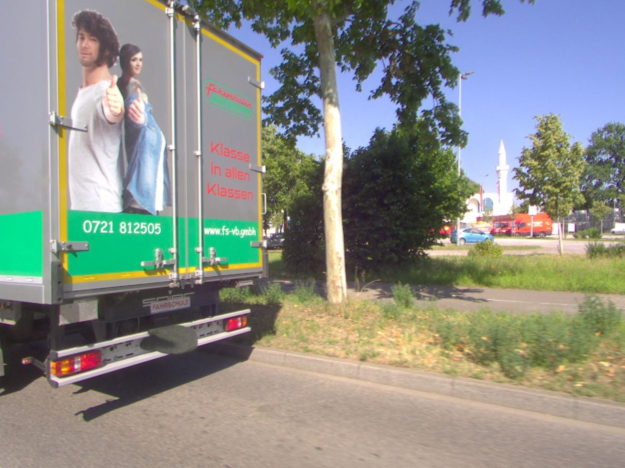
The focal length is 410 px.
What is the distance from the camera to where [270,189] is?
196 inches

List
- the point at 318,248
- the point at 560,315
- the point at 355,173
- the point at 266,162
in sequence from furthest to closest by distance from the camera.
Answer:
the point at 318,248, the point at 355,173, the point at 560,315, the point at 266,162

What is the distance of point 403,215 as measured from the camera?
44.0 ft

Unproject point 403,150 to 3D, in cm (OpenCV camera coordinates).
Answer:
(288, -256, 1323)

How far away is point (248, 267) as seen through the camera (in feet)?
14.9

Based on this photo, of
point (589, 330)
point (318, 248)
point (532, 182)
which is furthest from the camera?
point (532, 182)

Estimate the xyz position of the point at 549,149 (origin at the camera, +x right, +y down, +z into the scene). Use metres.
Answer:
(10.31, -3.57, 18.39)

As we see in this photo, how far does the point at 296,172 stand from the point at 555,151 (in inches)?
519

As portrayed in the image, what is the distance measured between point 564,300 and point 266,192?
7.87m

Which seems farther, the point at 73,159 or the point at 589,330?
the point at 589,330

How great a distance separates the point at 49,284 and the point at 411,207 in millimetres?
11786

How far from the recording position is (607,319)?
5722 millimetres

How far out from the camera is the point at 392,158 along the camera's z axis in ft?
42.7

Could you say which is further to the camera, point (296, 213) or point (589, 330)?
point (296, 213)

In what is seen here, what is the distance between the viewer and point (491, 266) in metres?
14.2

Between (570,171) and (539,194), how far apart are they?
6.39ft

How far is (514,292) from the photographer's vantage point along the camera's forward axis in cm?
1067

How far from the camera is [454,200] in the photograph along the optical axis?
13958mm

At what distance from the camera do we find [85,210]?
3.04 meters

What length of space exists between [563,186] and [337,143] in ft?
49.1

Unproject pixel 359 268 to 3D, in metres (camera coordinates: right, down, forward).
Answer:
(1.52, 1.10, 13.60)

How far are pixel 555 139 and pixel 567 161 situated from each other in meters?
1.30
